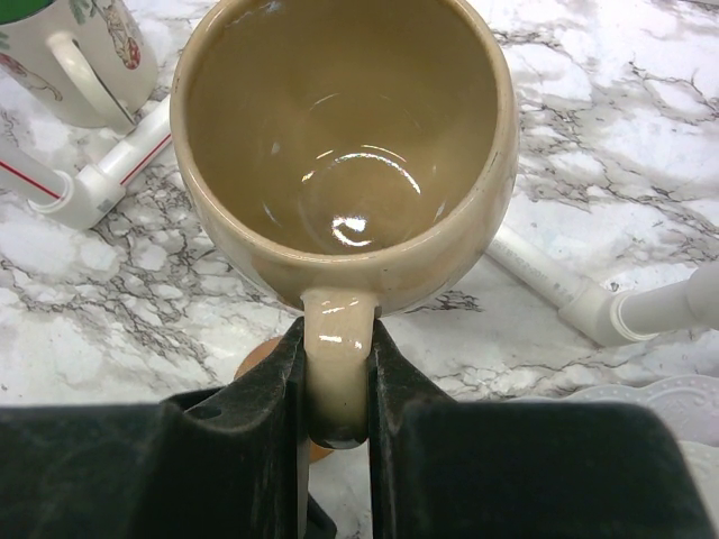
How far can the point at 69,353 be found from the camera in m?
0.327

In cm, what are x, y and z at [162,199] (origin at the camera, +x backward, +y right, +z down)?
(-35.8, -16.4, -6.0)

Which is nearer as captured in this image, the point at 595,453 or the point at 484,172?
the point at 595,453

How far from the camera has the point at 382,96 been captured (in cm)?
16.2

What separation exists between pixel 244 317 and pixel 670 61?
1.396ft

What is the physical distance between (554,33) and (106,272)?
0.436 metres

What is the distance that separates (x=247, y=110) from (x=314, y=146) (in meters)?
0.035

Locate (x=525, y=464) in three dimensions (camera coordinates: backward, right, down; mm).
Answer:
(-34, 13, 15)

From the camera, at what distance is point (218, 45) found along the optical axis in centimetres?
12.2

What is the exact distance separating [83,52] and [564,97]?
377 mm

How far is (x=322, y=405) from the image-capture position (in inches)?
4.24

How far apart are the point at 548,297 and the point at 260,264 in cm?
25.6

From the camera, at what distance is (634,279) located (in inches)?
13.11

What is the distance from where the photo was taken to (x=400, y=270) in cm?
10.9

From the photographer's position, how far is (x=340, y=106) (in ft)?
0.545

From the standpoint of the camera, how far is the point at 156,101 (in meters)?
0.383

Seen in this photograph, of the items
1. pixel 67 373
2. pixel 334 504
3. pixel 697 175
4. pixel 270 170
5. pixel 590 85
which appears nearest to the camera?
pixel 270 170

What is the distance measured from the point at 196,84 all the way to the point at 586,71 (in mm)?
380

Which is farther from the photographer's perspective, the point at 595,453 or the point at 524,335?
the point at 524,335

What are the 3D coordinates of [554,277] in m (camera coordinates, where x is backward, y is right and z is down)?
(-0.306, 0.133, 0.004)

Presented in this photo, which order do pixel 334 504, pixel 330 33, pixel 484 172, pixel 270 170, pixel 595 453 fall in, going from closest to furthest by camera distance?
1. pixel 595 453
2. pixel 484 172
3. pixel 330 33
4. pixel 270 170
5. pixel 334 504

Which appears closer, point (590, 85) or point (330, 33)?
point (330, 33)

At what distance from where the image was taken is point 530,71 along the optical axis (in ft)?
1.258
